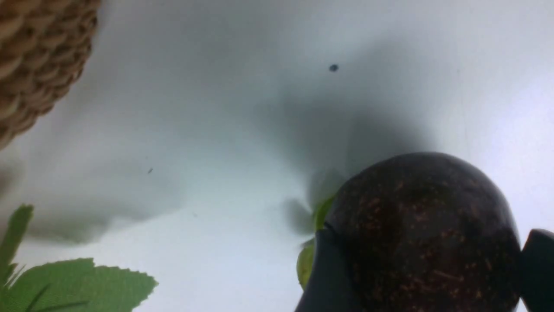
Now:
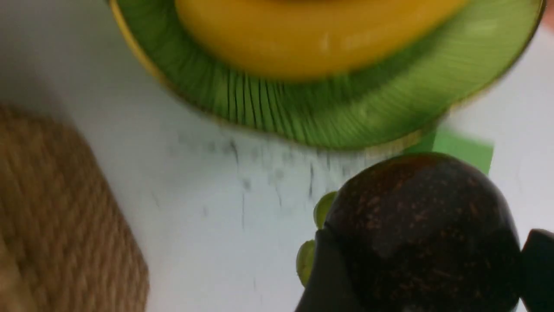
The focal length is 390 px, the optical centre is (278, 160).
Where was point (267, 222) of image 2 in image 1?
out of view
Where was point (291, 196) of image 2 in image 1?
out of view
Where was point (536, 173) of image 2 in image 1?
out of view
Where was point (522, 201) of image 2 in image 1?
out of view
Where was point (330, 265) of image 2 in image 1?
on the gripper
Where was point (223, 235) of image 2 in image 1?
out of view
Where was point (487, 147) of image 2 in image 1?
out of view
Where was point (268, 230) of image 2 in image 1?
out of view
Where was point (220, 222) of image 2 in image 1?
out of view
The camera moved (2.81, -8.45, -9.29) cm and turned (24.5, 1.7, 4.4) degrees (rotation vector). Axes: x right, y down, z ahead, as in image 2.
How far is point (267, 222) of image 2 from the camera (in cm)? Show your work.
In image 1: out of view, so can't triangulate
Depth: about 23.1 cm
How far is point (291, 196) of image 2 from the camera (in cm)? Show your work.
In image 1: out of view, so can't triangulate
Depth: about 23.4 cm
